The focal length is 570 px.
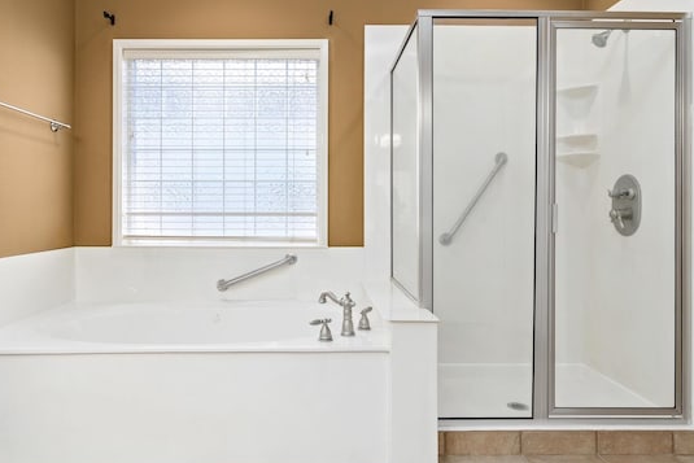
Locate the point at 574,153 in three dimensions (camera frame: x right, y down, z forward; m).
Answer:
(0.97, -0.33, 2.47)

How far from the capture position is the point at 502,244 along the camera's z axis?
2.59 meters

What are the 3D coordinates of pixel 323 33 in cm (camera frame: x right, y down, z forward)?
(-14, -116, 326)

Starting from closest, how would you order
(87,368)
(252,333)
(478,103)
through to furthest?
(87,368)
(478,103)
(252,333)

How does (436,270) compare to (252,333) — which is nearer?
(436,270)

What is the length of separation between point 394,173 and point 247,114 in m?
0.96

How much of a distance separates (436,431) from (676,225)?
1349 mm

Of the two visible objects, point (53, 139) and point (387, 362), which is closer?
point (387, 362)

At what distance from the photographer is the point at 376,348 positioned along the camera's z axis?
2243 mm

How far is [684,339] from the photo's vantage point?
8.11 feet

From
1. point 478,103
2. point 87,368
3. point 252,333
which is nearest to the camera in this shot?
point 87,368

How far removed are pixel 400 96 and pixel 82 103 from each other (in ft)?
6.09

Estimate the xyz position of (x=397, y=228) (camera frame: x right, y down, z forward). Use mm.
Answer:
(270, -15, 3064)

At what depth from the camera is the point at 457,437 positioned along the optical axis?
7.88 feet

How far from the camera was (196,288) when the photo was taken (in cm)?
330

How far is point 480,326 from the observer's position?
2.65 m

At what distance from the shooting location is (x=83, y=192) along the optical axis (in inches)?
128

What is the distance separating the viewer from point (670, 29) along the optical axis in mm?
2437

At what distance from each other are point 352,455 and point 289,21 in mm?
2353

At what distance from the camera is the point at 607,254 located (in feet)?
8.52

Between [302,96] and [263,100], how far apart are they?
0.23 m

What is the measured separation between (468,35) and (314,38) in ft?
3.53

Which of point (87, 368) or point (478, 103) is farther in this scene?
point (478, 103)
